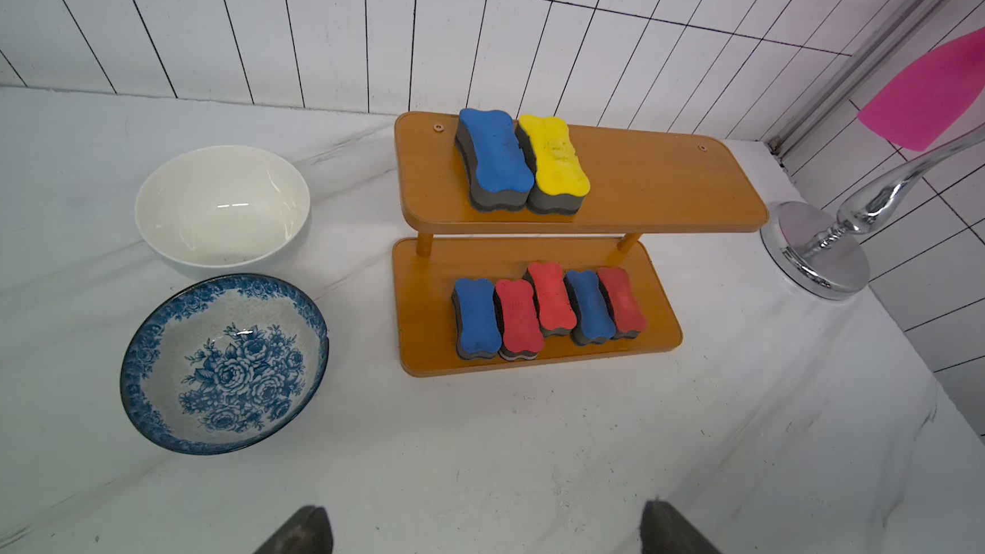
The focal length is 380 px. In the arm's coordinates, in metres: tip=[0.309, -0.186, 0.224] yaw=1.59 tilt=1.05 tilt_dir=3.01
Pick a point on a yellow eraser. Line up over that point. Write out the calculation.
Yellow eraser: pixel (553, 158)
Spot straight below the gripper: (400, 542)
Offset right in the picture: about 0.064 m
Offset up in the picture: about 0.197 m
Picture right, in the arm's axes = (cos(yaw), sin(yaw)) = (cos(1.59), sin(1.59)) = (-0.019, 1.000)
Picture up, in the arm's axes = (-sin(yaw), cos(yaw)) = (-1.000, -0.019)
Move = offset right * picture right + offset up * picture up = 0.064 * (-0.019, 1.000) + 0.197 * (-1.000, -0.019) = (-0.198, 0.060) m
New position = tip + move = (0.309, -0.186) + (-0.198, 0.060) = (0.111, -0.126) m
Distance to move = sqrt((-0.198)^2 + 0.060^2) = 0.207 m
Already lined up (within 0.02 m)? 0.207 >= 0.02, so no
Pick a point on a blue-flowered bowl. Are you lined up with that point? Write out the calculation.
Blue-flowered bowl: pixel (223, 364)
Spot straight below the gripper: (400, 542)
Offset right in the picture: about -0.144 m
Offset up in the picture: about 0.107 m
Picture right, in the arm's axes = (cos(yaw), sin(yaw)) = (cos(1.59), sin(1.59)) = (-0.019, 1.000)
Picture up, in the arm's axes = (-sin(yaw), cos(yaw)) = (-1.000, -0.019)
Move = offset right * picture right + offset up * picture up = -0.144 * (-0.019, 1.000) + 0.107 * (-1.000, -0.019) = (-0.104, -0.146) m
New position = tip + move = (0.309, -0.186) + (-0.104, -0.146) = (0.205, -0.332) m
Distance to move = sqrt((-0.104)^2 + (-0.146)^2) = 0.179 m
Lined up (within 0.02 m)? 0.179 >= 0.02, so no
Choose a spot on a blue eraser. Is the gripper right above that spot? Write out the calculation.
Blue eraser: pixel (493, 154)
Spot straight below the gripper: (400, 542)
Offset right in the picture: about 0.024 m
Offset up in the picture: about 0.191 m
Picture right, in the arm's axes = (cos(yaw), sin(yaw)) = (cos(1.59), sin(1.59)) = (-0.019, 1.000)
Picture up, in the arm's axes = (-sin(yaw), cos(yaw)) = (-1.000, -0.019)
Move = offset right * picture right + offset up * picture up = 0.024 * (-0.019, 1.000) + 0.191 * (-1.000, -0.019) = (-0.191, 0.020) m
New position = tip + move = (0.309, -0.186) + (-0.191, 0.020) = (0.118, -0.166) m
Distance to move = sqrt((-0.191)^2 + 0.020^2) = 0.192 m
Lined up (within 0.02 m)? 0.192 >= 0.02, so no
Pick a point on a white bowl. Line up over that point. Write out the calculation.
White bowl: pixel (223, 209)
Spot straight below the gripper: (400, 542)
Offset right in the picture: about -0.181 m
Offset up in the picture: about 0.237 m
Picture right, in the arm's axes = (cos(yaw), sin(yaw)) = (cos(1.59), sin(1.59)) = (-0.019, 1.000)
Picture up, in the arm's axes = (-sin(yaw), cos(yaw)) = (-1.000, -0.019)
Move = offset right * picture right + offset up * picture up = -0.181 * (-0.019, 1.000) + 0.237 * (-1.000, -0.019) = (-0.234, -0.186) m
New position = tip + move = (0.309, -0.186) + (-0.234, -0.186) = (0.075, -0.372) m
Distance to move = sqrt((-0.234)^2 + (-0.186)^2) = 0.299 m
Already lined up (within 0.02 m)? 0.299 >= 0.02, so no
